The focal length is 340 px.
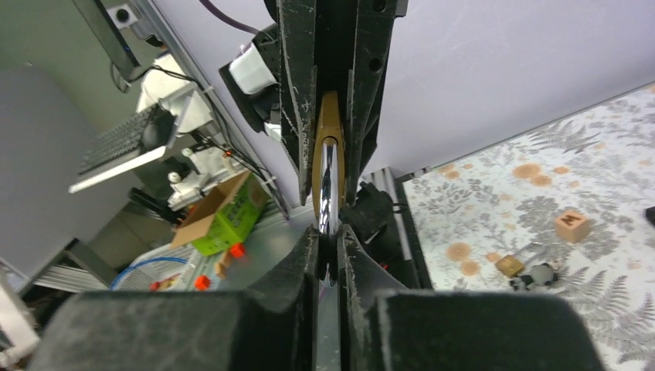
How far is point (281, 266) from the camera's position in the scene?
9.6 cm

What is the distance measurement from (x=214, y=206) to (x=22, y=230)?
144.1 centimetres

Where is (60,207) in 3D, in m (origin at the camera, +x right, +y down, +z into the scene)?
(-1.570, 0.106, 1.921)

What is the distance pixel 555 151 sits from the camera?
624mm

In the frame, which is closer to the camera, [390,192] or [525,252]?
[525,252]

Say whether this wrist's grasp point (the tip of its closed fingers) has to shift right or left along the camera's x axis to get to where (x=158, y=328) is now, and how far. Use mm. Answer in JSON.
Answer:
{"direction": "left", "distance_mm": 16}

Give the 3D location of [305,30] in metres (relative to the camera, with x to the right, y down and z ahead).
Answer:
(-0.014, -0.089, 0.186)

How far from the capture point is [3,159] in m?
1.732

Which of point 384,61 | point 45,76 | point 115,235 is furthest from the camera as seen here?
point 115,235

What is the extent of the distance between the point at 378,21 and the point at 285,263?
15.0cm

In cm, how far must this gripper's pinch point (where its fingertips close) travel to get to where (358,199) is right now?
38.8

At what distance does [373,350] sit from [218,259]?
3.057ft

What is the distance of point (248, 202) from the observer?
3.091 feet

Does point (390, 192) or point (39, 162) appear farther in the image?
point (39, 162)

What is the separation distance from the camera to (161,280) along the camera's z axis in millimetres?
1216

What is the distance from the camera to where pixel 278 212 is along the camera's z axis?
947 millimetres

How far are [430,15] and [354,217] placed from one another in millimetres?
461

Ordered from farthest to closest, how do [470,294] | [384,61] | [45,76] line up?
[45,76], [384,61], [470,294]

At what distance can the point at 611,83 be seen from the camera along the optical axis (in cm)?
73.3

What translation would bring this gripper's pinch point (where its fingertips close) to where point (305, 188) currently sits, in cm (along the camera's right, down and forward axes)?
(-1.3, -1.8, 3.1)

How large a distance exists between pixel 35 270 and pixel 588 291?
2.288m

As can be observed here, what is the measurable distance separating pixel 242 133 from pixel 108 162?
31.4cm

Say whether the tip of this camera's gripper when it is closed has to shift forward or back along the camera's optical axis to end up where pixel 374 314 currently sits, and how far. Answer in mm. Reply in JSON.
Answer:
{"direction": "back", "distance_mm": 116}

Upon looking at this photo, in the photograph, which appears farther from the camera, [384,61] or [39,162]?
[39,162]

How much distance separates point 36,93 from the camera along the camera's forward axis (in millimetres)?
2012

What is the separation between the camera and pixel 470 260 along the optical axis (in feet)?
1.713

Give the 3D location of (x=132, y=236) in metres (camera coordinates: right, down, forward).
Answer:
(-1.708, 0.403, 2.858)
